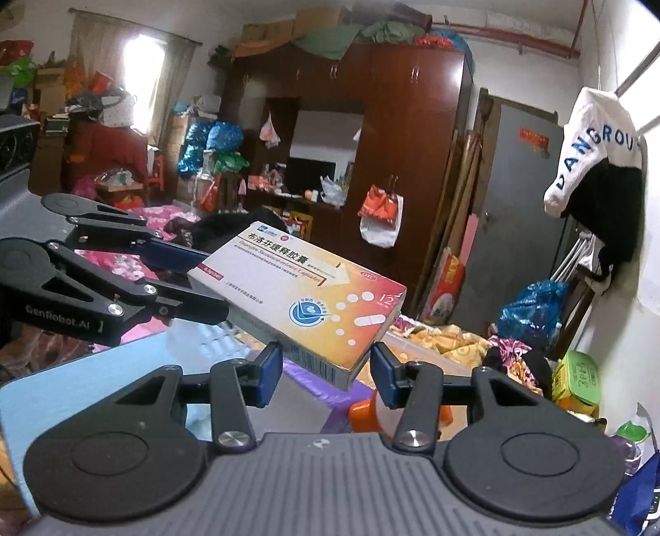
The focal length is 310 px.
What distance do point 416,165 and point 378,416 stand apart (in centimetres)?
232.1

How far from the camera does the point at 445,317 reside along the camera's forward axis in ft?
8.157

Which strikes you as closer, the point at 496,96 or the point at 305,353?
the point at 305,353

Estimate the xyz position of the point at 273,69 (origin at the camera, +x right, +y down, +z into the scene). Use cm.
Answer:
(-55.5, -216.5, 268.6)

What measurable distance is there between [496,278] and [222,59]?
12.903 feet

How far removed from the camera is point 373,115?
7.543 ft

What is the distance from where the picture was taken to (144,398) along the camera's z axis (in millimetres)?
75

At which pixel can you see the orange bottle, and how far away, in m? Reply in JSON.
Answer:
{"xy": [363, 412], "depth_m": 0.225}

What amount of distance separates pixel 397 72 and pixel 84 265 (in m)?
2.684

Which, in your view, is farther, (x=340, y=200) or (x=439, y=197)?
(x=340, y=200)

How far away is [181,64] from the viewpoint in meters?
2.783

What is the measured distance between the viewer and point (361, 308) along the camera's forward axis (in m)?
0.156

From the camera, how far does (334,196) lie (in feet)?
8.954

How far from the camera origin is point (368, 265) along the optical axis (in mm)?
2571

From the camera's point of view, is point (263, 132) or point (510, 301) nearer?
point (510, 301)

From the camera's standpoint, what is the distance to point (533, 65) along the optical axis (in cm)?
188.6

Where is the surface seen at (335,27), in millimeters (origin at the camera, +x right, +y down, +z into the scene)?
(91, -2375, 2245)

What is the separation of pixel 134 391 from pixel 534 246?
274.3 centimetres

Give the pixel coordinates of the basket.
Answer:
(416, 351)
